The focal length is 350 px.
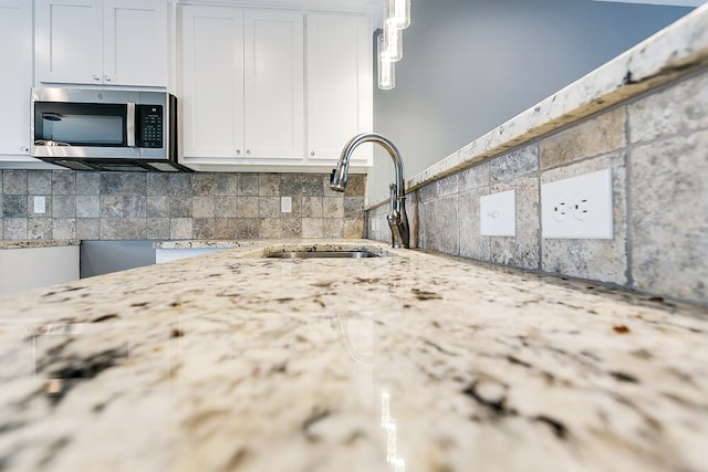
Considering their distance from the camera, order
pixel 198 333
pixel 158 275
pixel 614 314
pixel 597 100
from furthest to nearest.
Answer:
pixel 158 275, pixel 597 100, pixel 614 314, pixel 198 333

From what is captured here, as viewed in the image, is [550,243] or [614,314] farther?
[550,243]

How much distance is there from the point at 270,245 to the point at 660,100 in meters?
1.16

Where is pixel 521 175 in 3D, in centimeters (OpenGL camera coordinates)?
(27, 10, -57)

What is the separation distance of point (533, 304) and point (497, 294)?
0.05m

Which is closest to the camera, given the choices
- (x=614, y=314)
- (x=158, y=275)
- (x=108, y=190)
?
(x=614, y=314)

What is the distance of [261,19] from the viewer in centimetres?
201

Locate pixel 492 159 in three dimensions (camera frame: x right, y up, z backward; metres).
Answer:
(0.26, 0.15, -0.67)

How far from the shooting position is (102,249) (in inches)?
85.9

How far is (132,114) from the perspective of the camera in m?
1.83

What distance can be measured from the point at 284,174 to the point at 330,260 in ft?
5.63

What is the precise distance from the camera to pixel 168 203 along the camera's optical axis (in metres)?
2.26

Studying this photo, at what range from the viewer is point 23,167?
2135 millimetres

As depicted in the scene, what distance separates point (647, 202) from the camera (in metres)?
0.36

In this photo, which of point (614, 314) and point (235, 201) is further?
point (235, 201)

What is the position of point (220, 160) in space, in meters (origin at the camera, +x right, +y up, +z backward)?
(-0.77, 0.44, -2.02)

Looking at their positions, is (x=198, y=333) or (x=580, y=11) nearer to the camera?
(x=198, y=333)

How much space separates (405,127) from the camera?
218cm

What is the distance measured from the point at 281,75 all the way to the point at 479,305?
2074 millimetres

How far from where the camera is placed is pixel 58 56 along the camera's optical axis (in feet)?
6.19

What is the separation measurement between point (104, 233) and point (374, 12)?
2.14 meters

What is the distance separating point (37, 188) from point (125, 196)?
522mm

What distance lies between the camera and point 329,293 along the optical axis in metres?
0.36
